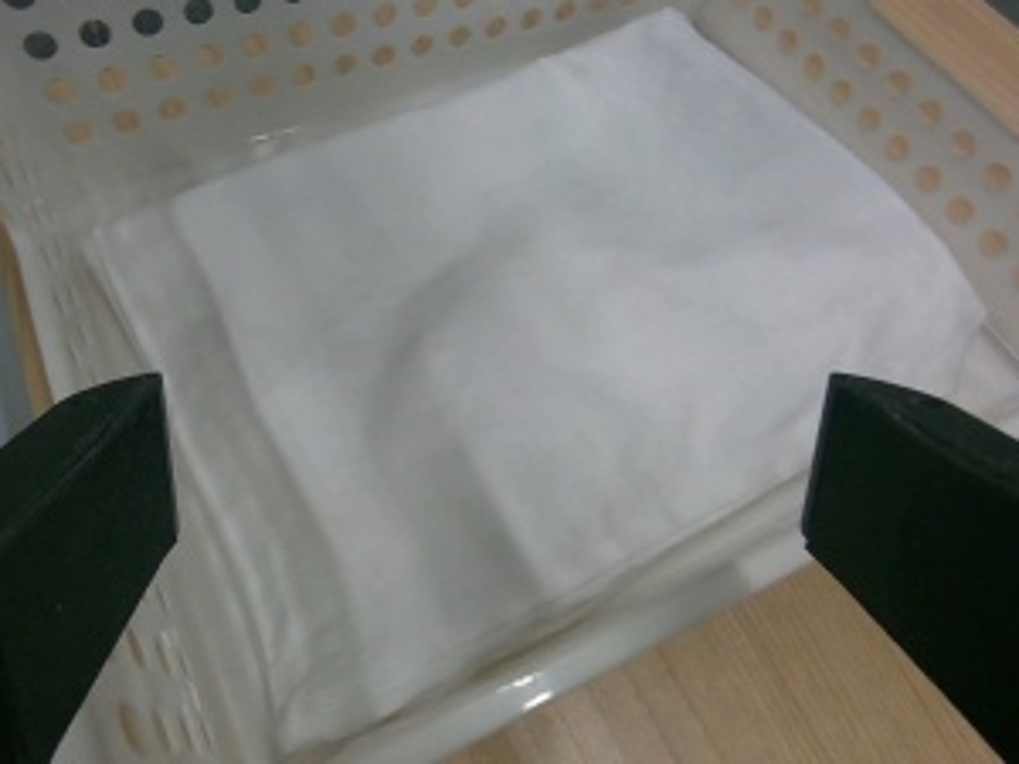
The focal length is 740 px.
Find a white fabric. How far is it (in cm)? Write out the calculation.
Pixel: (551, 283)
Opposite edges: (206, 485), (910, 215)
Apparent size = √((910 − 206)² + (485 − 215)²) = 754 px
True size ≈ 22.4 cm
Distance from the camera = focal length × true size / apparent size = 740 × 22.4 / 754 = 22.0 cm
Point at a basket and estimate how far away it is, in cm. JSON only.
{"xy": [100, 73], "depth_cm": 21.6}
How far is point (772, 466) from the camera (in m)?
0.200
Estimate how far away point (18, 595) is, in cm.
6.3
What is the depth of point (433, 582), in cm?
17.1
